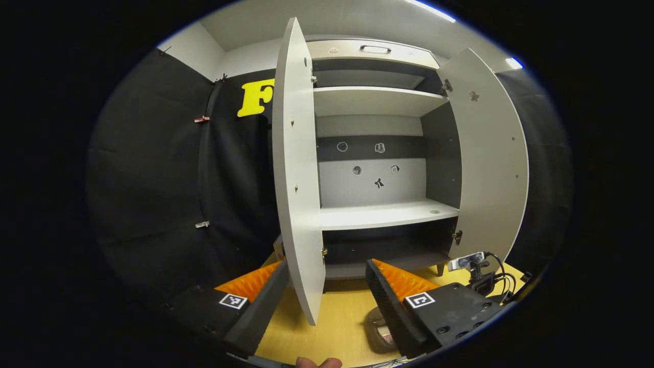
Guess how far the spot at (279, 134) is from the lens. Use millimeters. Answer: Approx. 170 mm
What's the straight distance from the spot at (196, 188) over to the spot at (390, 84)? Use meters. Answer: Approx. 1.159 m
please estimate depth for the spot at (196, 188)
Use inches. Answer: Approx. 27.3 in
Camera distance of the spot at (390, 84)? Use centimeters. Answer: Approx. 57.8 cm
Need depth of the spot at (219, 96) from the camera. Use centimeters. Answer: Approx. 75.3 cm
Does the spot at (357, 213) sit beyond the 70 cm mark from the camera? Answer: No
